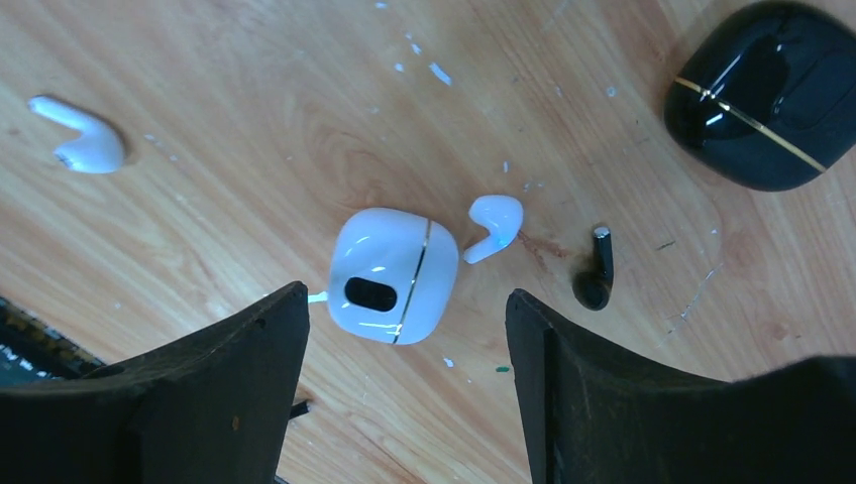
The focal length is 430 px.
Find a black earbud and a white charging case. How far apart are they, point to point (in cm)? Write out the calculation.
Black earbud: pixel (593, 281), depth ≈ 16.3 cm
White charging case: pixel (394, 266), depth ≈ 14.7 cm
Gap across the image ≈ 7.4 cm
Depth gap = 16.3 - 14.7 = 1.6 cm
Straight-line distance = √(gap across the image² + depth gap²) = √(7.4² + 1.6²) = 7.6 cm
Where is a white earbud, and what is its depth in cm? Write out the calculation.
Location: (498, 209)
Opposite edges: (491, 255), (498, 194)
Span in the image = √((498 - 491)² + (255 - 194)²) = 61 px
True span ≈ 2.2 cm
Distance from the camera = focal length · true span / span in the image = 430 · 2.2 / 61 = 15.5 cm
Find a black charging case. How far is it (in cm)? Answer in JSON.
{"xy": [762, 93], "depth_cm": 11.4}
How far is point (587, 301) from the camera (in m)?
0.163
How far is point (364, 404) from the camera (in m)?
0.218
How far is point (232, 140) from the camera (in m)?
0.151
